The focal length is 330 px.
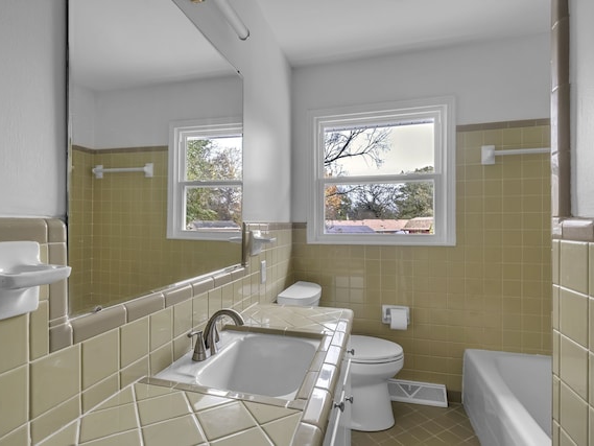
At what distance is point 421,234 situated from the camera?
8.20 ft

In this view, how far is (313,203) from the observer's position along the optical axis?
2697mm

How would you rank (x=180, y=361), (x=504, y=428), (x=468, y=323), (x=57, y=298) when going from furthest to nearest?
1. (x=468, y=323)
2. (x=504, y=428)
3. (x=180, y=361)
4. (x=57, y=298)

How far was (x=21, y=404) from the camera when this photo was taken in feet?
1.94

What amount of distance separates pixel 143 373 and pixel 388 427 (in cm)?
172

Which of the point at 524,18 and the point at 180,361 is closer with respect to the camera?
the point at 180,361

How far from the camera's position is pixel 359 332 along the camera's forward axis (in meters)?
2.55

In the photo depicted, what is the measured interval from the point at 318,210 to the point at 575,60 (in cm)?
200

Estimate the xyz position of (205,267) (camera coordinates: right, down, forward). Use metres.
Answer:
(-0.37, 0.18, 1.32)

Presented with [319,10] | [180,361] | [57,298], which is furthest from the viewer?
[319,10]

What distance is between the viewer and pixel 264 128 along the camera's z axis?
2.05 meters

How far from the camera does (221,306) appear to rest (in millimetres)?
1417

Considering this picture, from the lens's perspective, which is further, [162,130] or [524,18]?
[524,18]

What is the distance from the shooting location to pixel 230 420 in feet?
2.41

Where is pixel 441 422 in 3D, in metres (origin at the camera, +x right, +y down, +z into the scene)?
(0.90, 1.25, 2.13)

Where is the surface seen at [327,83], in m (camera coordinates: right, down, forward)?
(0.24, -1.11, 2.66)

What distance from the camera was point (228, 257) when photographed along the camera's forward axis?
5.03ft

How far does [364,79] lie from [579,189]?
2086 millimetres

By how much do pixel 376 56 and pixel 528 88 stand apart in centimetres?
105

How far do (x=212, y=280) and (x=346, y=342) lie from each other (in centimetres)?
57

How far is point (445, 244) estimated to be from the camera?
2.42 meters

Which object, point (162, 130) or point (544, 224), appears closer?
point (162, 130)

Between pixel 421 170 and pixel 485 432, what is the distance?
1.67 m
